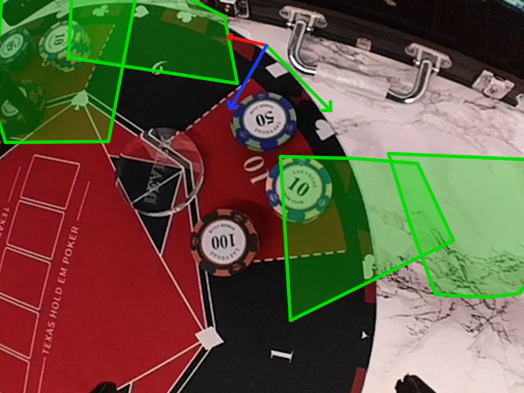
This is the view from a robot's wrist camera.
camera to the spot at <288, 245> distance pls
approximately 24.4 cm
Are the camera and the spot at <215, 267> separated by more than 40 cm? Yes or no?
no
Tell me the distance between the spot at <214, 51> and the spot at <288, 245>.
approximately 15.6 cm
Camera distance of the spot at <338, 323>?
approximately 23.0 cm
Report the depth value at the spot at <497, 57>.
approximately 25.3 cm
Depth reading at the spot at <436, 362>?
approximately 22.1 cm
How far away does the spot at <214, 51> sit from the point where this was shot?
approximately 28.7 cm
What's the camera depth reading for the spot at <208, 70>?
approximately 28.2 cm
